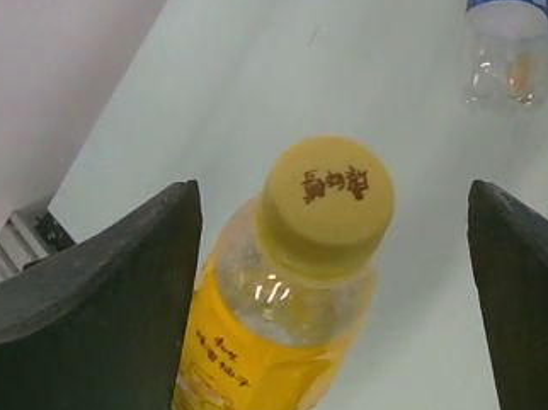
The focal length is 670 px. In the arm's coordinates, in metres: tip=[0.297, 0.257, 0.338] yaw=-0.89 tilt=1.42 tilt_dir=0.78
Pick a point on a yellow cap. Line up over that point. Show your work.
Yellow cap: pixel (324, 210)
Spot straight below the gripper: (332, 196)
Gap right in the image ~ -0.001 m
Gap up in the image ~ -0.003 m
Image right, in the arm's axes = (cos(yaw), sin(yaw)) = (cos(-0.89), sin(-0.89)) = (0.629, -0.777)
Image up, in the arm's axes = (-sin(yaw), cos(yaw)) = (0.777, 0.629)
Move = gap right * image right + gap up * image up = -0.001 * (0.629, -0.777) + (-0.003) * (0.777, 0.629) = (-0.003, -0.001) m
Target = tip + move = (0.297, 0.257) + (-0.003, -0.001) = (0.294, 0.256) m
Distance to move = sqrt((-0.003)**2 + (-0.001)**2) = 0.003 m
Lined up before moving (within 0.02 m)? 0.003 < 0.02, so yes
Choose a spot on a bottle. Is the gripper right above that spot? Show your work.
Bottle: pixel (286, 279)
Spot straight below the gripper: (332, 196)
Gap right in the image ~ -0.023 m
Gap up in the image ~ -0.012 m
Image right, in the arm's axes = (cos(yaw), sin(yaw)) = (cos(-0.89), sin(-0.89)) = (0.629, -0.777)
Image up, in the arm's axes = (-sin(yaw), cos(yaw)) = (0.777, 0.629)
Move = gap right * image right + gap up * image up = -0.023 * (0.629, -0.777) + (-0.012) * (0.777, 0.629) = (-0.024, 0.010) m
Target = tip + move = (0.297, 0.257) + (-0.024, 0.010) = (0.273, 0.267) m
Distance to move = sqrt((-0.024)**2 + 0.010**2) = 0.026 m
Lined up (within 0.02 m)? 0.026 >= 0.02, so no
